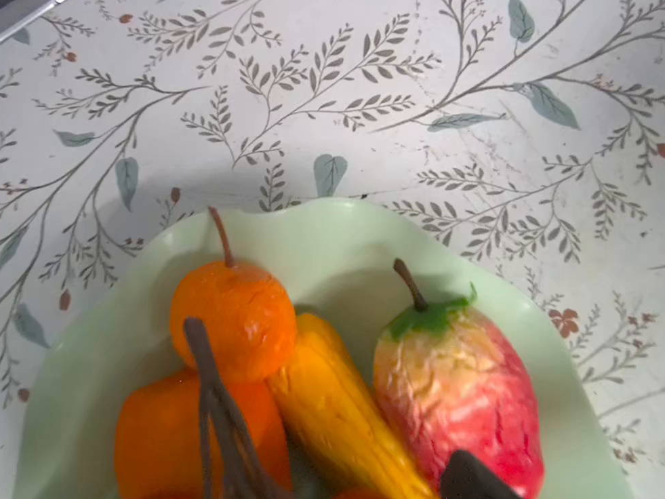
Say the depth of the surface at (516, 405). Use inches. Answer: ~7.0 in
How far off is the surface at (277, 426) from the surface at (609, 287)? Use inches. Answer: ~7.3 in
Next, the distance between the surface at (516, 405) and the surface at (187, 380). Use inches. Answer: ~4.5 in
